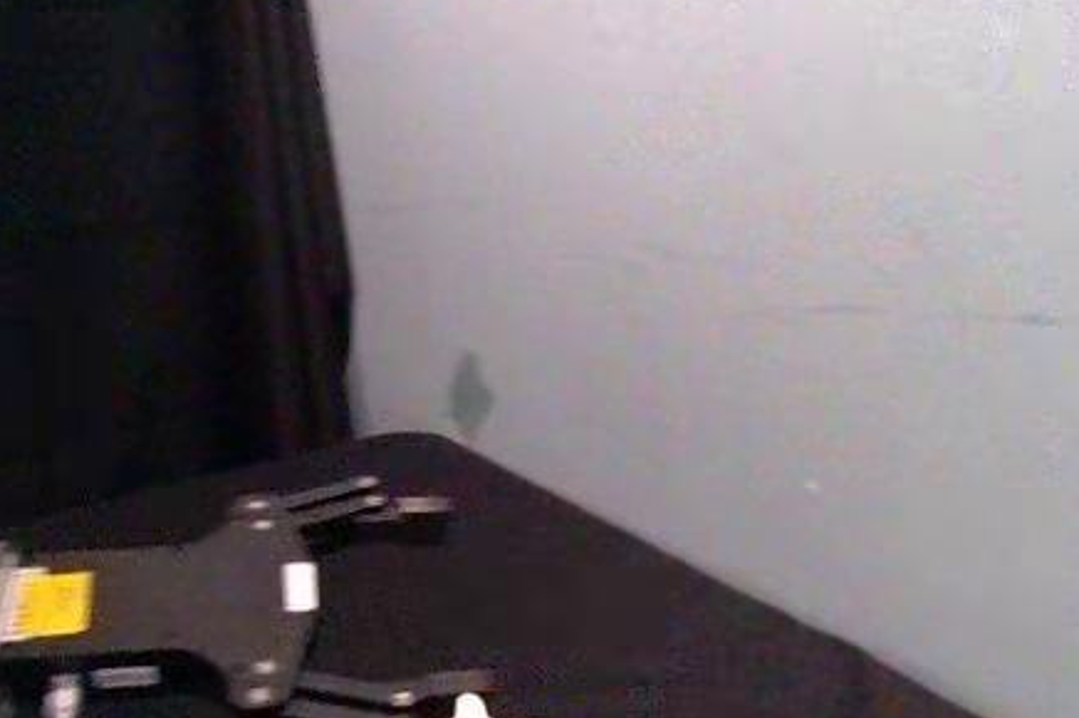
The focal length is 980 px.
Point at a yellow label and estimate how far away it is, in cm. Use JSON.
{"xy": [50, 602], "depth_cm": 30.4}
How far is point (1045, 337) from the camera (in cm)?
37.1
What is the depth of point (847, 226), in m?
0.437
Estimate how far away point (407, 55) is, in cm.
73.9
